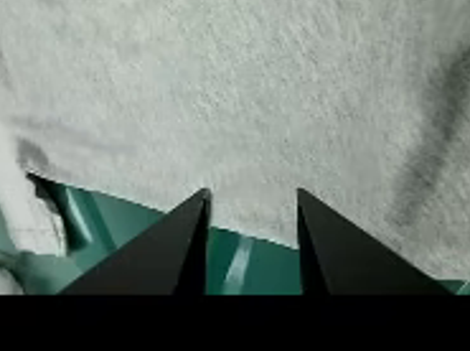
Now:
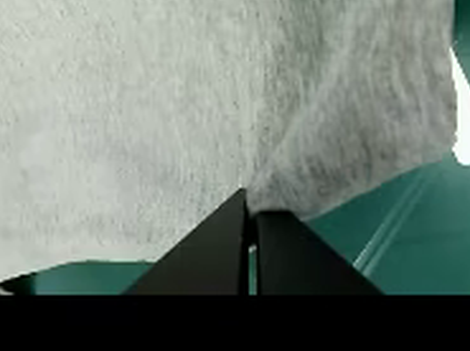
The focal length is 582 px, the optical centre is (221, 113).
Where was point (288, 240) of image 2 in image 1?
on the gripper
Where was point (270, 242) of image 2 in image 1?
on the gripper
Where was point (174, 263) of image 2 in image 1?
on the gripper
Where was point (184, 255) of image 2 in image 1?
on the gripper
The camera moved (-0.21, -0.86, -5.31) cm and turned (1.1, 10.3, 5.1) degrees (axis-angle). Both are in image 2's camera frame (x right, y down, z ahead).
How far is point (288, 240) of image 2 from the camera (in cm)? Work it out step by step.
Match in image 1: it moves with the camera, so can't triangulate
Depth ≈ 15.3 cm
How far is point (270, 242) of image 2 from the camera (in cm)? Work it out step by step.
Match in image 1: it moves with the camera, so can't triangulate
Depth ≈ 15.3 cm
